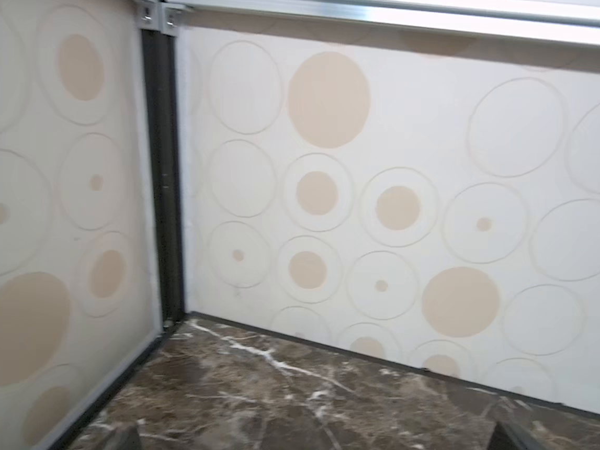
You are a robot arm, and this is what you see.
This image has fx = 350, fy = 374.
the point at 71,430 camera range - 0.406m.
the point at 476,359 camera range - 0.500m.
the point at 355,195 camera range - 0.476m.
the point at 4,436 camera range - 0.350m.
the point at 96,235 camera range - 0.430m.
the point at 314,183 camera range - 0.485m.
